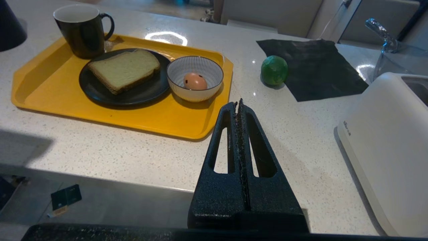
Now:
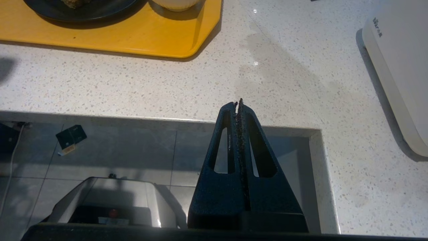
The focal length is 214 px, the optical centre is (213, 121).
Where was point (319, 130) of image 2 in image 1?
[306, 209]
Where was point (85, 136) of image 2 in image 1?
[79, 198]
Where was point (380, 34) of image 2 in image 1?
[349, 134]
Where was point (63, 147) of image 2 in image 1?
[54, 208]
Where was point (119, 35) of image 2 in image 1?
[146, 117]
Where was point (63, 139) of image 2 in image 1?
[57, 199]
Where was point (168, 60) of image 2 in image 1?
[182, 139]
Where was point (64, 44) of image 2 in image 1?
[102, 120]
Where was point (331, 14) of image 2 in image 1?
[313, 113]
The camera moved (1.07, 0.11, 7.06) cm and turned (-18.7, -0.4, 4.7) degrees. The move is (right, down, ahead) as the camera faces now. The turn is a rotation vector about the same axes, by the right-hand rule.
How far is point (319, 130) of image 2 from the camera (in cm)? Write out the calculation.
Same point in image 1: (306, 209)
Lens distortion: small
With the camera's turn undone = (306, 209) rotated by (18.7, 0.4, -4.7) degrees = (305, 128)
Disparity in x = 305 - 319 = -14 px
Pixels from centre = 305 - 213 = 92 px
Depth = (focal length * move right - pixels from centre * move ahead) / disparity = (214 * 1.07 - 92 * 7.06) / (-14) = (228.98 - 649.52) / (-14) = -420.54 / (-14) = 30.0 cm
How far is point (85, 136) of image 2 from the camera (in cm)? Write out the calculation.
Same point in image 1: (79, 198)
Lens distortion: small
With the camera's turn undone = (79, 198) rotated by (18.7, 0.4, -4.7) degrees = (93, 135)
Disparity in x = 93 - 85 = 8 px, too small to triangulate
Estimated depth: about 113.4 cm
